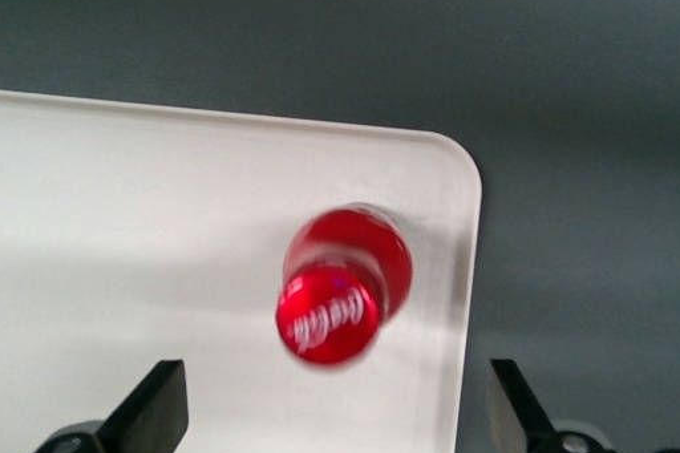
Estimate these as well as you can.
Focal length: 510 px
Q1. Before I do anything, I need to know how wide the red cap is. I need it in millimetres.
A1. About 27 millimeters.

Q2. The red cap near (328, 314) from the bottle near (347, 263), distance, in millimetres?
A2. About 15 millimeters.

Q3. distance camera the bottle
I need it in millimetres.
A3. About 141 millimeters.

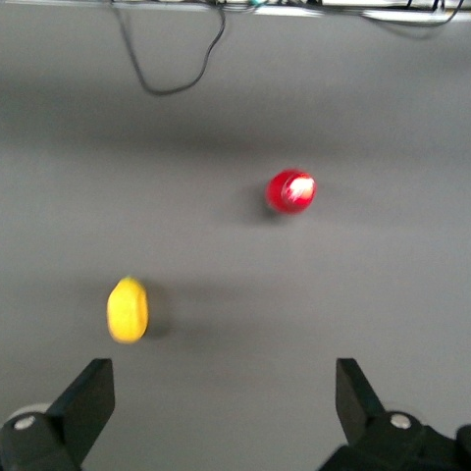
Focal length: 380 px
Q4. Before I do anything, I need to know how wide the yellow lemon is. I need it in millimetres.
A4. About 53 millimeters.

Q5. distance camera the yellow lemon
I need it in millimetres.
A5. About 499 millimeters.

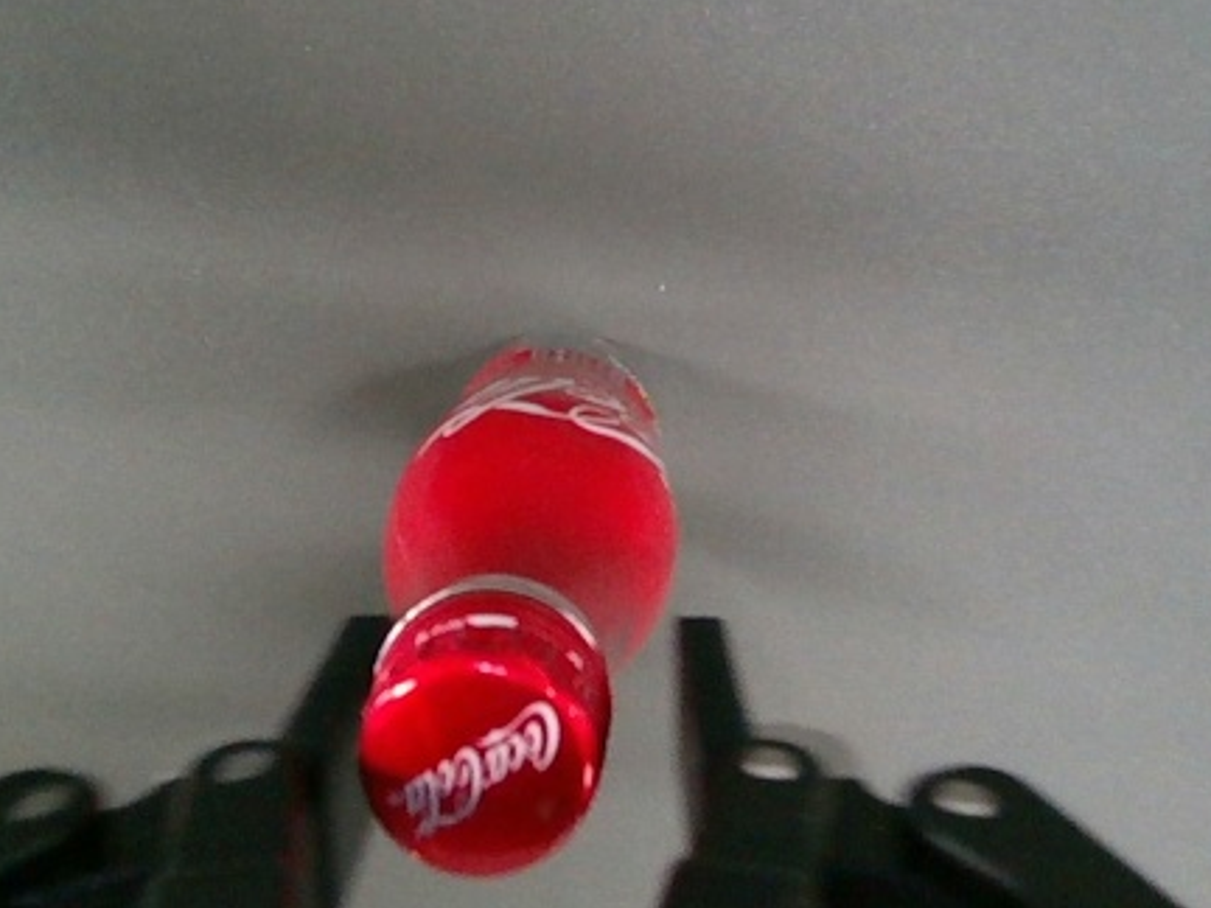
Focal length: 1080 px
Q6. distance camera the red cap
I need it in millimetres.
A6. About 110 millimeters.

